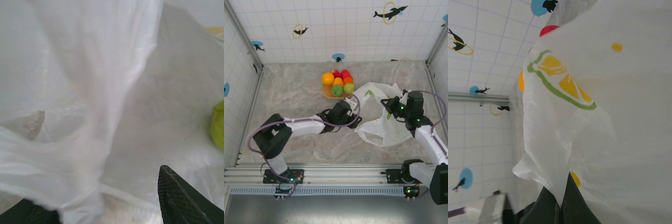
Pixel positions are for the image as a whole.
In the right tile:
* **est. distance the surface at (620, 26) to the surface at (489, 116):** 793 millimeters.
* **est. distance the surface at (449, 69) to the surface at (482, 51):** 171 millimeters.
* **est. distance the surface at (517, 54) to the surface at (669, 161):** 610 millimeters.
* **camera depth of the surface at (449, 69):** 692 millimeters.
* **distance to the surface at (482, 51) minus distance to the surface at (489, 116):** -267 millimeters.
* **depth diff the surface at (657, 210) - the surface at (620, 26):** -49 millimeters.
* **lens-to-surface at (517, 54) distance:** 677 millimeters.
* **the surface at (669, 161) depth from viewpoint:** 212 millimeters.
